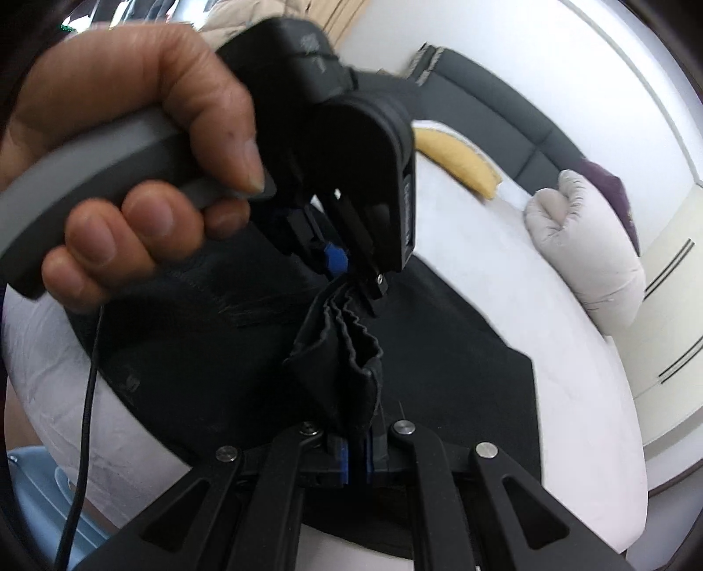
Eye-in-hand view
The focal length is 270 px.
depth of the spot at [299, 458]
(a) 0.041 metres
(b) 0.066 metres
b
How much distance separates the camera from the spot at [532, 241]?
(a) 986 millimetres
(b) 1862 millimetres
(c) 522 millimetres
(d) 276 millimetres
a
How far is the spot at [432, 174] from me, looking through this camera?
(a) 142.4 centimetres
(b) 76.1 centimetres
b
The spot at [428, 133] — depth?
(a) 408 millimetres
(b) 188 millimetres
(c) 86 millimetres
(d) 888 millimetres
d
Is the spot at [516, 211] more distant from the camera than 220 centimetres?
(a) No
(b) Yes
a
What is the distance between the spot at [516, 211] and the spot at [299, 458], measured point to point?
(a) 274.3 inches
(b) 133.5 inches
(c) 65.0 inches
c
